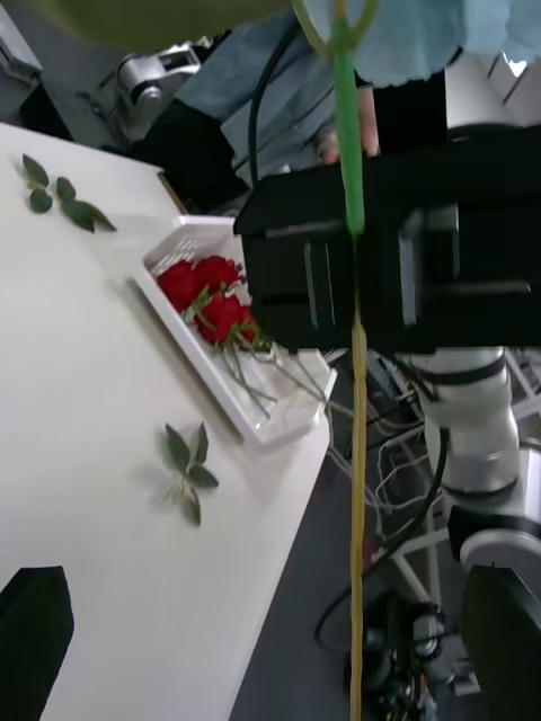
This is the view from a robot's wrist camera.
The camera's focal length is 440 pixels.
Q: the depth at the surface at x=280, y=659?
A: 166.7 centimetres
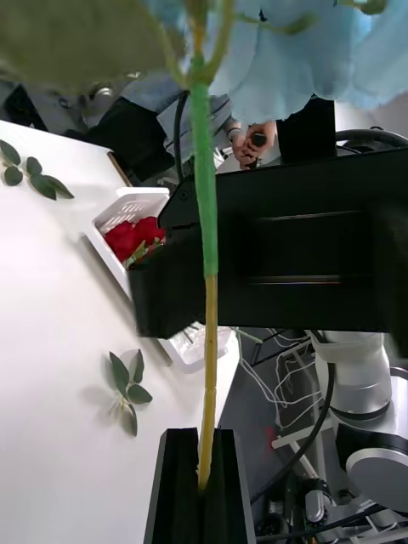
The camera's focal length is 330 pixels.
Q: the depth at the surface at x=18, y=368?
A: 39.2 centimetres
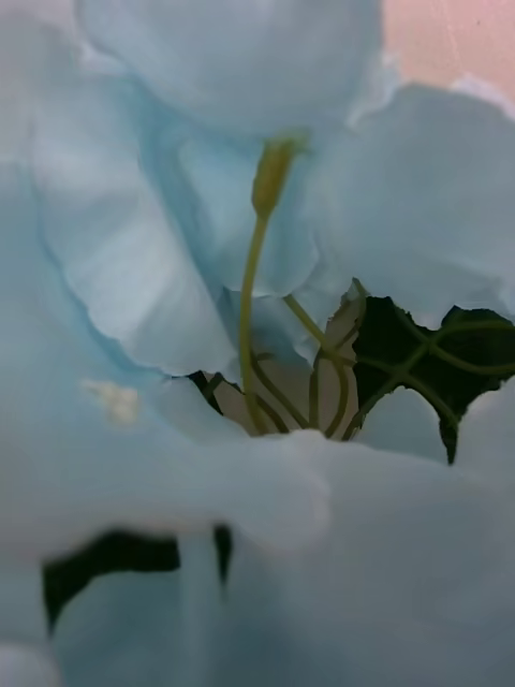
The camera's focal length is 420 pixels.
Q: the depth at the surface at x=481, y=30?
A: 10.6 centimetres
